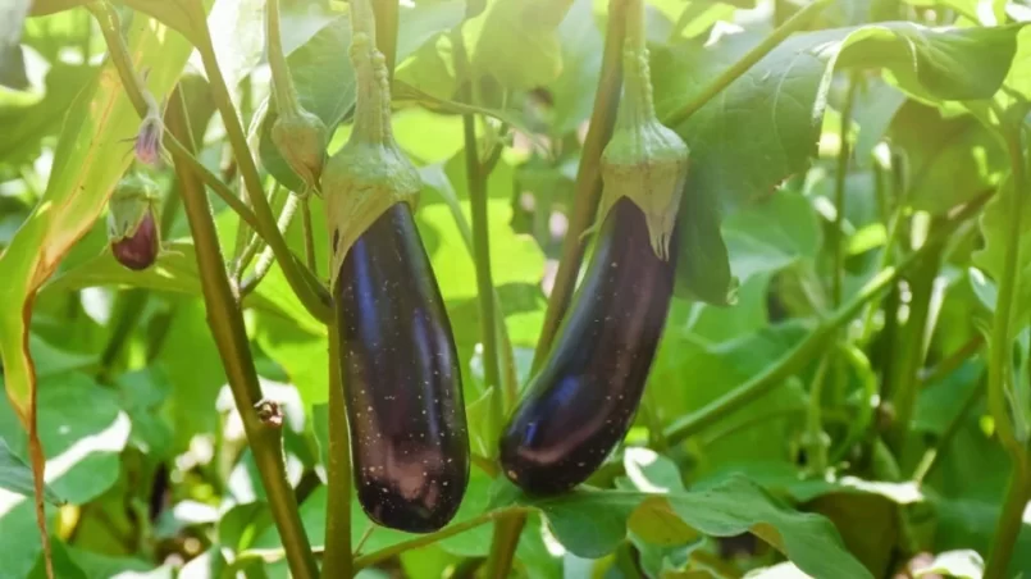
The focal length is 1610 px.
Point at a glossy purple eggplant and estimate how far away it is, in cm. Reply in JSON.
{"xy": [400, 381], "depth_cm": 71.3}
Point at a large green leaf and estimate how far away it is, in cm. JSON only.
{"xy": [795, 106], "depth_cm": 77.7}
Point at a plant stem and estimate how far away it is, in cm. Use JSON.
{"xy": [480, 238], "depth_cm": 92.0}
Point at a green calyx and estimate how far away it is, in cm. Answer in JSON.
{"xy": [365, 151], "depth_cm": 71.5}
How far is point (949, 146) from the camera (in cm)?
119.5
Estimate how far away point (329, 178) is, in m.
0.71
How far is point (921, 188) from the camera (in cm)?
120.0
